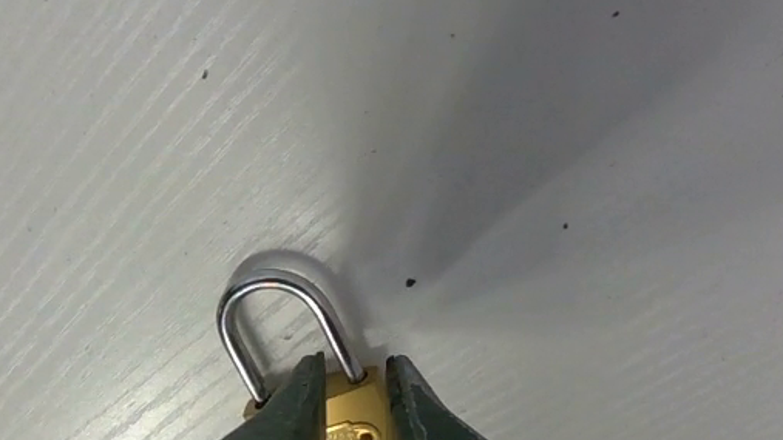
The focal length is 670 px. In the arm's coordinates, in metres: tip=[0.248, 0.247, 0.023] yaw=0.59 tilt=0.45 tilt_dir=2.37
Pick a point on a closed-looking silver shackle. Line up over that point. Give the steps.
Closed-looking silver shackle: pixel (266, 278)
Where the gripper would land: (362, 329)
Error right in the picture ≈ -0.023 m
Error up in the picture ≈ 0.014 m
Picture right, in the arm's axes = (cos(yaw), sin(yaw)) = (cos(0.59), sin(0.59)) = (0.831, 0.556)
Picture up, in the arm's axes = (-sin(yaw), cos(yaw)) = (-0.556, 0.831)
Move = error right × picture right + error up × picture up = -0.023 × (0.831, 0.556) + 0.014 × (-0.556, 0.831) = (-0.027, -0.001) m
Goal = tip + move = (0.248, 0.247) + (-0.027, -0.001) = (0.221, 0.246) m
Length of the move = √((-0.027)² + (-0.001)²) = 0.027 m
Already lined up (within 0.02 m)? 0.027 ≥ 0.02, so no
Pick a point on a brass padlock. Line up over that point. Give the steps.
Brass padlock: pixel (357, 437)
Where the gripper would land: (362, 329)
Error right in the picture ≈ 0.000 m
Error up in the picture ≈ -0.025 m
Picture right, in the arm's axes = (cos(yaw), sin(yaw)) = (cos(0.59), sin(0.59)) = (0.831, 0.556)
Picture up, in the arm's axes = (-sin(yaw), cos(yaw)) = (-0.556, 0.831)
Move = error right × picture right + error up × picture up = 0.000 × (0.831, 0.556) + (-0.025) × (-0.556, 0.831) = (0.014, -0.021) m
Goal = tip + move = (0.248, 0.247) + (0.014, -0.021) = (0.262, 0.226) m
Length of the move = √(0.014² + (-0.021)²) = 0.025 m
Already lined up (within 0.02 m)? 0.025 ≥ 0.02, so no
